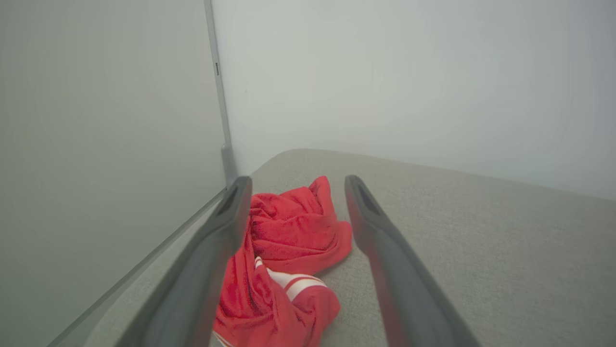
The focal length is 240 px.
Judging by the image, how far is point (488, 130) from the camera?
1.795 feet

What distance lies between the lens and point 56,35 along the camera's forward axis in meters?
0.39

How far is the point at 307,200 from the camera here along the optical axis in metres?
0.28

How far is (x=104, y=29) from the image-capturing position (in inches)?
18.18

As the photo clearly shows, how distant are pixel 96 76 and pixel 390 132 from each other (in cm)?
69.7

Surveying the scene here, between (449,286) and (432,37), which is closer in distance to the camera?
(449,286)

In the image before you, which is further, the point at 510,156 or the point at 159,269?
the point at 510,156

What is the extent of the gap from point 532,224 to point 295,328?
1.178 feet

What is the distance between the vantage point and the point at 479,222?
31.5 centimetres

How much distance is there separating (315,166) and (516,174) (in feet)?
1.66

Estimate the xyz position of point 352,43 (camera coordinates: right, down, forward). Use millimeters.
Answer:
(119, -312, 590)

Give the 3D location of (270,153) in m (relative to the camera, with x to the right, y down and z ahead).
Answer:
(-0.129, -0.045, 0.846)

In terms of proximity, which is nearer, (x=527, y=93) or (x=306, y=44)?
(x=527, y=93)

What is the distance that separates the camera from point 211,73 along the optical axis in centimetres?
74.9

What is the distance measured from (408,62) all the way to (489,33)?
16.8 cm

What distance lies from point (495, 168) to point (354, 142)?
0.36 meters

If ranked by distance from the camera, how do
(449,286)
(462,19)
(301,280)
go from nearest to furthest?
(301,280) → (449,286) → (462,19)

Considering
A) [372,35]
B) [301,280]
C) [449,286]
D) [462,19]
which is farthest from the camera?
[372,35]

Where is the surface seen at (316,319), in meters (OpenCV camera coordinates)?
(0.008, 0.115, 0.174)

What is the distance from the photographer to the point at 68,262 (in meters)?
0.48

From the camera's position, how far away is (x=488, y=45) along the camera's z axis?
483mm

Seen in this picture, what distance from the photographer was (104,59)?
0.47 m

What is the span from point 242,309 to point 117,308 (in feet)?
0.63
